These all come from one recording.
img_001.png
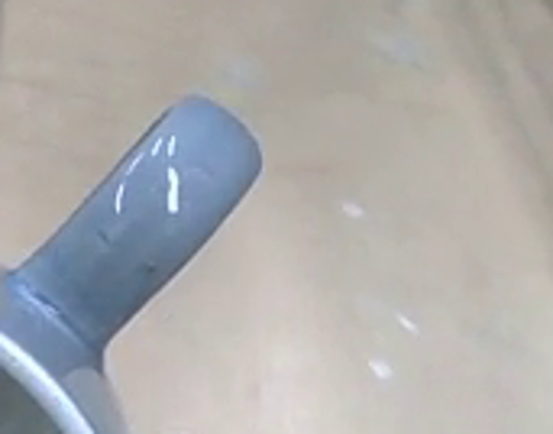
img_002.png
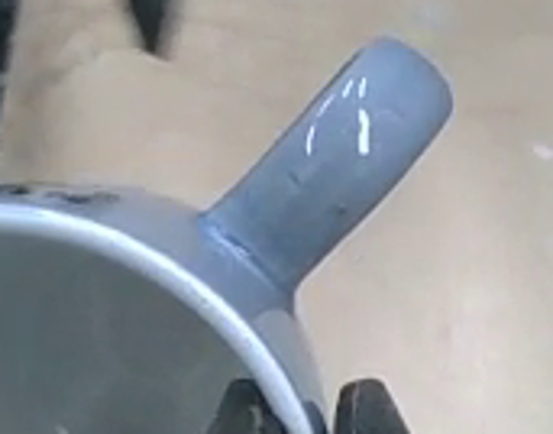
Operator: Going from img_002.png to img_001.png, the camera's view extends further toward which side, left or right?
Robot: right
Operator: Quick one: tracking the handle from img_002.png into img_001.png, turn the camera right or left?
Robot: left
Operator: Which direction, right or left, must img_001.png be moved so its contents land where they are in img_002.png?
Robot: right
